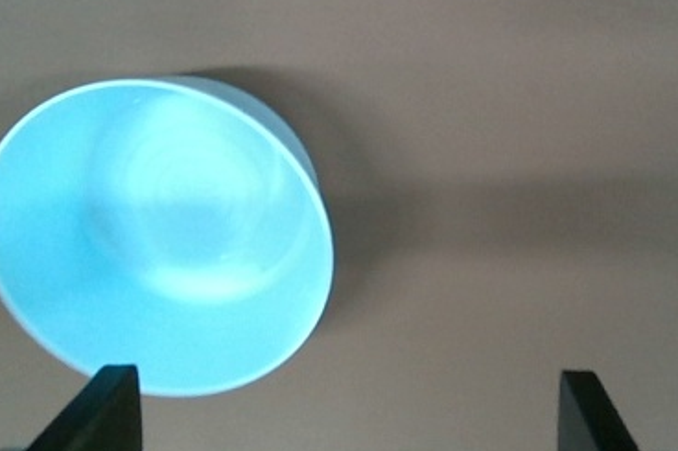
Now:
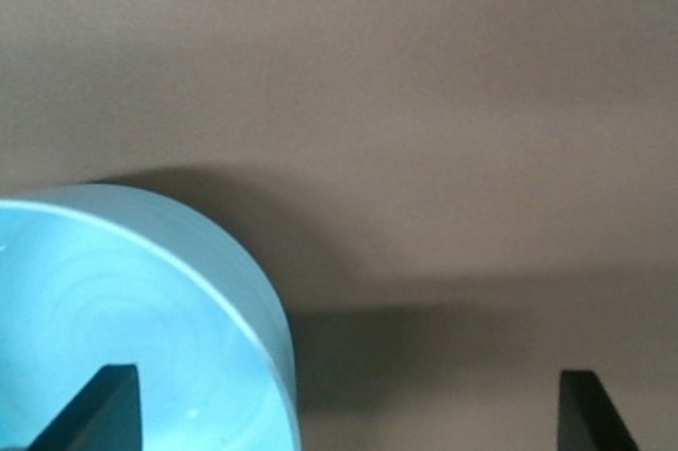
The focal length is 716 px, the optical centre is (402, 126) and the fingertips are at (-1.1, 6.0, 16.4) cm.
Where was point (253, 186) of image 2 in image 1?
[300, 85]
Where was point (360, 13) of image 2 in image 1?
out of view
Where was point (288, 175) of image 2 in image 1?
[326, 77]
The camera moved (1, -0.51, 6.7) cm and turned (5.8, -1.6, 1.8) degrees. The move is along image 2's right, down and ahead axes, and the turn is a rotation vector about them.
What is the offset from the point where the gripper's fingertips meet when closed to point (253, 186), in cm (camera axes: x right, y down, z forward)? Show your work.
Same point in image 1: (300, 85)
Lens distortion: small
Corrected for the turn = (300, 85) rotated by (-5.8, 1.6, -1.8) degrees = (320, 160)
Disparity in x = 320 − 253 = 67 px
Pixels from centre = 320 − 402 = -82 px
Depth = (focal length × move right − pixels from centre × move ahead) / disparity = (716 × 1 − (-82) × 6.7) / 67 = (716 − (-549.4)) / 67 = 1265.4 / 67 = 18.9 cm
Right of the camera = (x − centre x) × depth / focal length = (253 − 402) × 18.9 / 716 = -3.9 cm
Down from the camera = (y − centre y) × depth / focal length = (186 − 126) × 18.9 / 716 = 1.6 cm
From the fingertips = (right, down, depth) − fingertips = (-3.9, 1.6, 18.9) − (-1.1, 6.0, 16.4) = (-2.8, -4.4, 2.5) cm
If I closed now, would that point be between the fingertips? no
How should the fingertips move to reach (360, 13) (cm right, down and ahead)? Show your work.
Same point in image 1: out of view, so can't triangulate
Depth ≈ 17.4 cm
Right of the camera = (x − centre x) × depth / focal length = (360 − 402) × 17.4 / 716 = -1.0 cm
Down from the camera = (y − centre y) × depth / focal length = (13 − 126) × 17.4 / 716 = -2.7 cm
From the fingertips = (right, down, depth) − fingertips = (-1.0, -2.7, 17.4) − (-1.1, 6.0, 16.4) = (0.1, -8.7, 1.0) cm
If I closed now, would that point be between the fingertips? no
